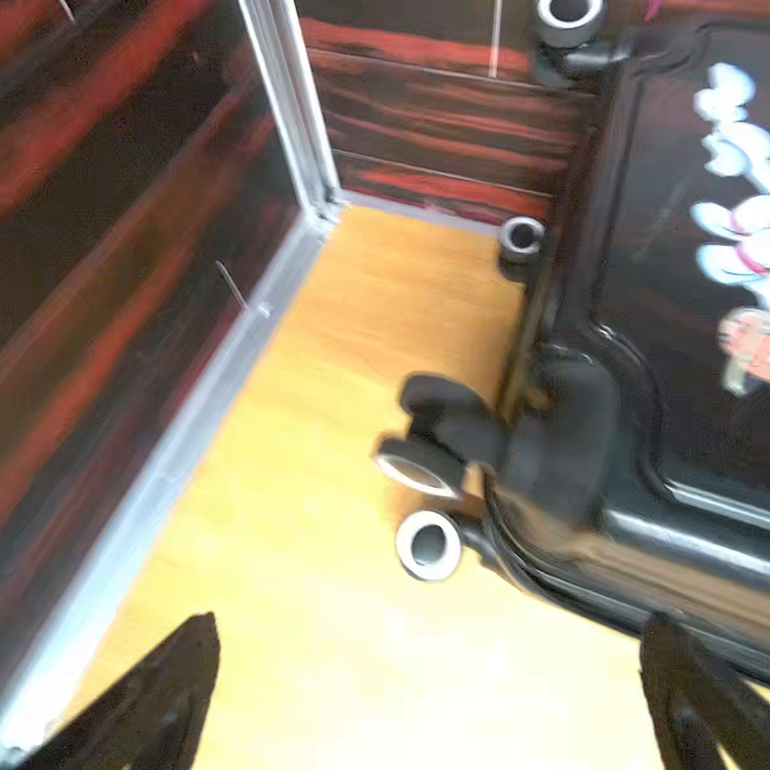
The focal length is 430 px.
Distance from the claw tips to the wheel @ x=427, y=536 is estimated at 28.5 centimetres.
